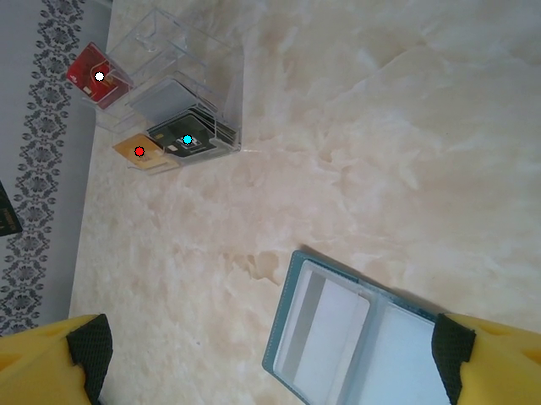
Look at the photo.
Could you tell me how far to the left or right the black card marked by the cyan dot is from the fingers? Something like 86 millimetres left.
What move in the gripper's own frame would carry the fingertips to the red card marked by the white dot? 188 millimetres left, 43 millimetres up and 323 millimetres forward to get there.
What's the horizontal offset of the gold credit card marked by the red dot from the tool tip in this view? About 160 millimetres left.
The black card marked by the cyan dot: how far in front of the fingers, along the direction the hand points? 272 millimetres ahead.
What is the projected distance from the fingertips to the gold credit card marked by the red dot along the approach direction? Around 330 millimetres to go.
